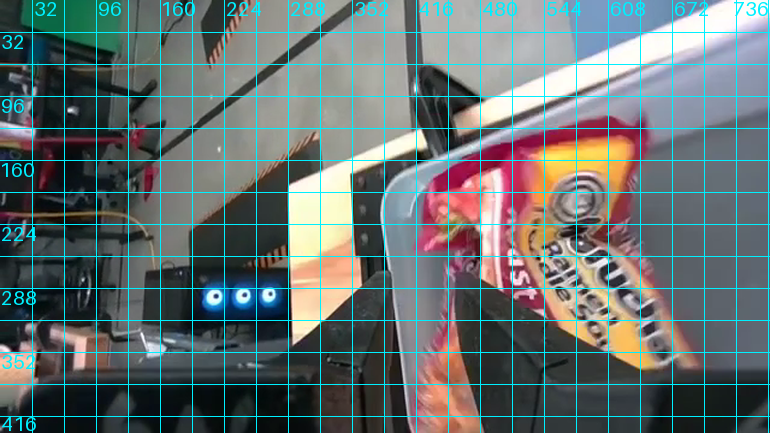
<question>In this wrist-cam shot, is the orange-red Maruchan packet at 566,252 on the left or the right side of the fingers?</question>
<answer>Right</answer>
